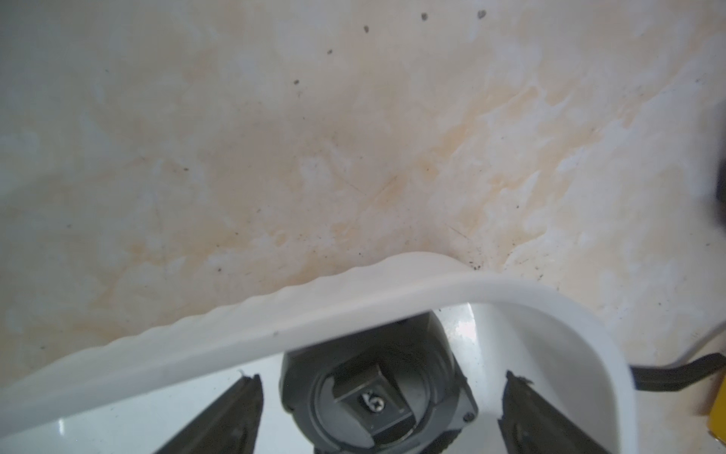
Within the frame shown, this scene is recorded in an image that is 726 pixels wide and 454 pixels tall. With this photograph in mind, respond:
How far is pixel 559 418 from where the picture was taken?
0.234 ft

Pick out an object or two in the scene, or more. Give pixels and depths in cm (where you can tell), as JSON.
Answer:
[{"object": "white storage box", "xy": [275, 318]}, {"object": "dark tape measure", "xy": [377, 401], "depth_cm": 8.4}]

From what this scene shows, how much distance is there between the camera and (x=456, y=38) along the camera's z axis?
0.328ft

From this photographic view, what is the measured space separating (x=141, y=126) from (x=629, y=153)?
0.681 feet

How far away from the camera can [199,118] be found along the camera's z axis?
3.92 inches

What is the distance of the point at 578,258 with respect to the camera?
12.6 centimetres

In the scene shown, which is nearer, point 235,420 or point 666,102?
point 235,420

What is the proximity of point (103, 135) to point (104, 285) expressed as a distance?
0.060 metres

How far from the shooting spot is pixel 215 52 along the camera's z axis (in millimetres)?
95

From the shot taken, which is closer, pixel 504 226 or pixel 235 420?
pixel 235 420

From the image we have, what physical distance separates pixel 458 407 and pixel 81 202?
0.543 feet

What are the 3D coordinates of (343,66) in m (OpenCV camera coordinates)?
(-0.011, -0.064, 0.099)

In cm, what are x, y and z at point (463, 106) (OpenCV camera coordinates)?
(3.8, -5.3, 10.6)

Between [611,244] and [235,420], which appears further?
[611,244]

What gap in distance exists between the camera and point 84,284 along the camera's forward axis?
4.37 inches

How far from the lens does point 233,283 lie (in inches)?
4.56

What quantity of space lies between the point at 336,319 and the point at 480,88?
0.104m

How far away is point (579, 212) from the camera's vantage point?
12.0 cm
